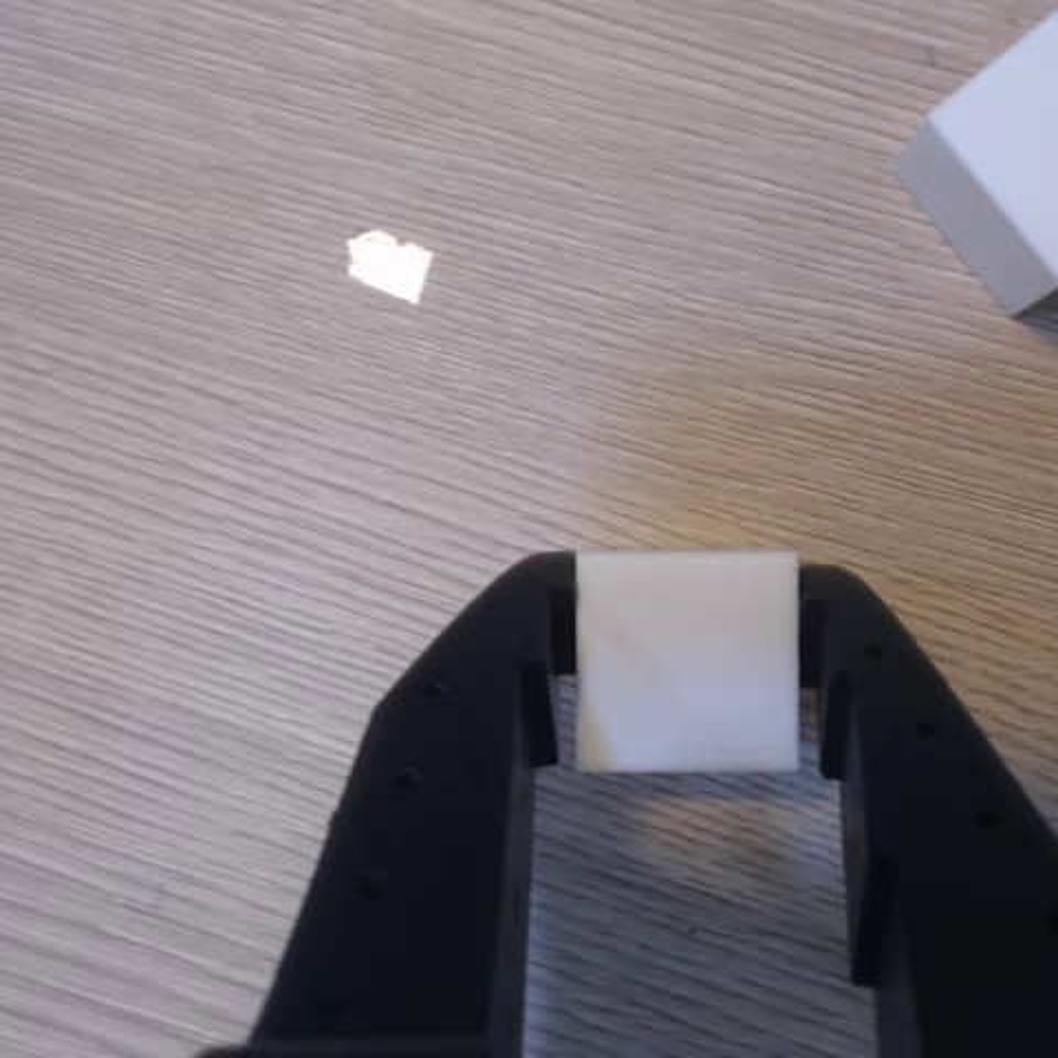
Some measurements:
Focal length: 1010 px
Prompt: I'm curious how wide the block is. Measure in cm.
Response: 2.7 cm

